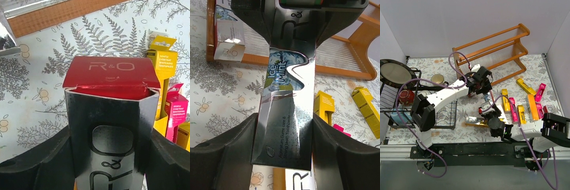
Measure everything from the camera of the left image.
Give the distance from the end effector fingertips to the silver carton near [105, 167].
approx 38 mm
